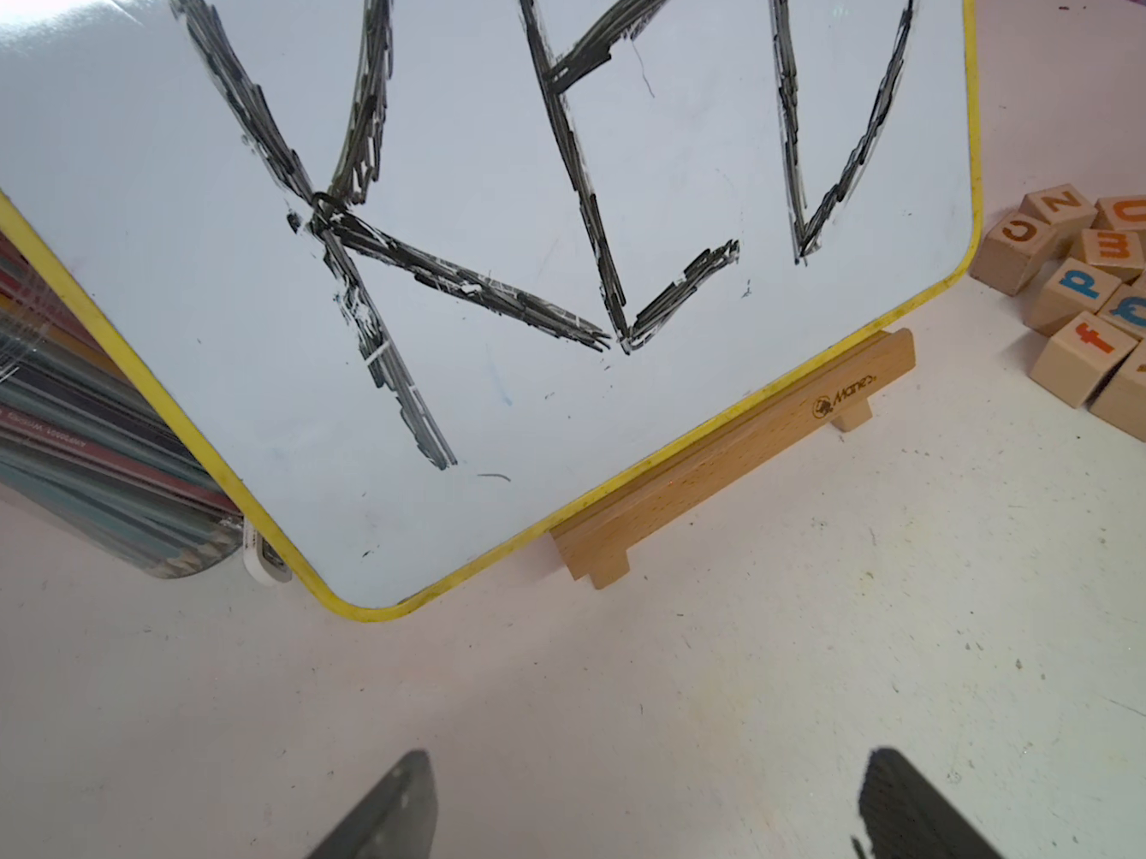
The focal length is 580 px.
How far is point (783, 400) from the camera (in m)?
0.259
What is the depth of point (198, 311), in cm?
17.4
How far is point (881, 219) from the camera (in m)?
0.264
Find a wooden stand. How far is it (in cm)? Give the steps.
Position in the image: (731, 470)
Edge pixels: (566, 566), (915, 353)
Apparent span = √((915 - 566)² + (566 - 353)²) = 409 px
Actual span ≈ 18.7 cm
Distance from the camera = focal length × actual span / apparent span = 580 × 18.7 / 409 = 26.5 cm
